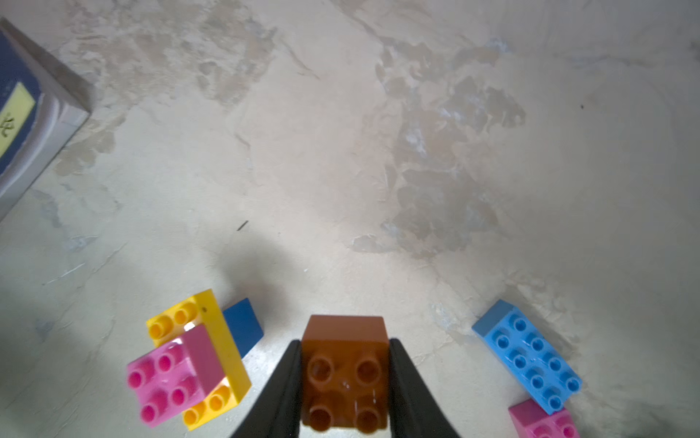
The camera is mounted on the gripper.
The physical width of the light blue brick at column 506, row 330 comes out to 31 mm.
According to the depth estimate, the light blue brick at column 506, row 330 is 172 mm from the camera.
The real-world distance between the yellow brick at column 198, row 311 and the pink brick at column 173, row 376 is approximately 31 mm.
